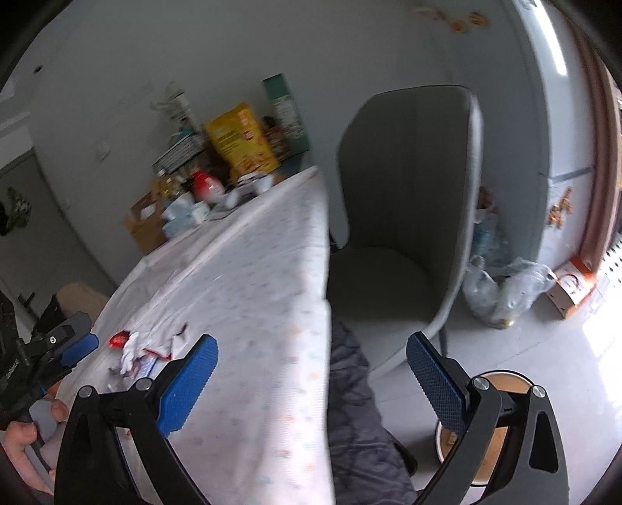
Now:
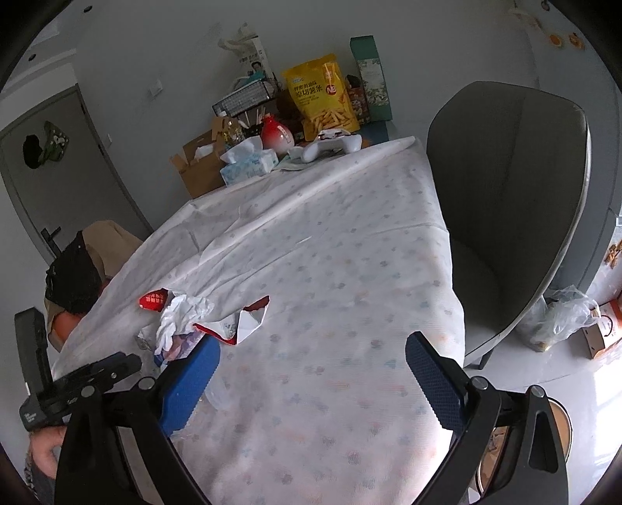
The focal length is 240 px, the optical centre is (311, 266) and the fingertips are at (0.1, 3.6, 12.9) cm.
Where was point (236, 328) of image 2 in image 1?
[171, 348]
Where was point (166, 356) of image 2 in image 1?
[129, 375]
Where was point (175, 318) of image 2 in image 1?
[133, 348]
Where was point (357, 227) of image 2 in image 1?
[252, 260]
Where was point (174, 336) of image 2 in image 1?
[133, 360]
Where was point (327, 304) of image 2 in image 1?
[224, 321]
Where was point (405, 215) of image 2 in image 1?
[288, 242]
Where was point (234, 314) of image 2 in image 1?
[170, 339]
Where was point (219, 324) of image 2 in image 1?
[162, 347]
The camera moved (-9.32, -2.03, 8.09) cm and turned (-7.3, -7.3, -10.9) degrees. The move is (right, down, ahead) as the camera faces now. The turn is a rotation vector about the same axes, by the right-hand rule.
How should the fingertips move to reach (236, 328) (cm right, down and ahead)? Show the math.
In image 1: (171, 348)
Lens distortion: too large to triangulate
Estimated depth ≈ 22.2 cm
Right of the camera ≈ -7.4 cm
Down from the camera ≈ 6.1 cm
Offset = (right, down, depth) − fingertips = (-7.4, 6.1, 22.2) − (0.1, 3.6, 12.9) = (-7.5, 2.5, 9.3) cm
Would the fingertips close on that exact spot? no
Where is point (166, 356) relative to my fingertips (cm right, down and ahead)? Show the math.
In image 1: (129, 375)
Lens distortion: too large to triangulate
Estimated depth ≈ 20.0 cm
Right of the camera ≈ -14.8 cm
Down from the camera ≈ 9.2 cm
Offset = (right, down, depth) − fingertips = (-14.8, 9.2, 20.0) − (0.1, 3.6, 12.9) = (-14.9, 5.6, 7.1) cm
Would the fingertips close on that exact spot? no
